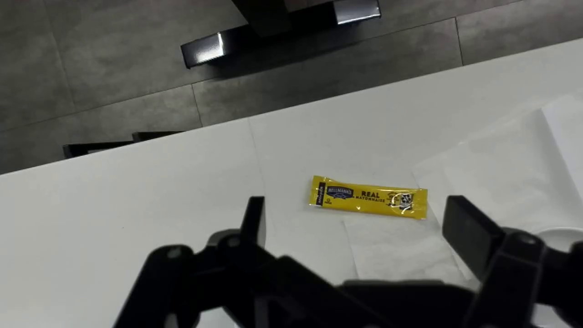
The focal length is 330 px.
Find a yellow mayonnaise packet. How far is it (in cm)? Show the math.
Position in the image: (387, 201)
Endpoints: (311, 190), (427, 205)
Apparent size = sqrt((427 - 311)^2 + (205 - 190)^2) = 117 px
True size: about 10.9 cm
Distance from the camera = focal length * true size / apparent size = 330 * 10.9 / 117 = 30.7 cm
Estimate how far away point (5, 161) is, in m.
1.14
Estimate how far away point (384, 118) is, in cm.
31.0
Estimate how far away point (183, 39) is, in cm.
102.5
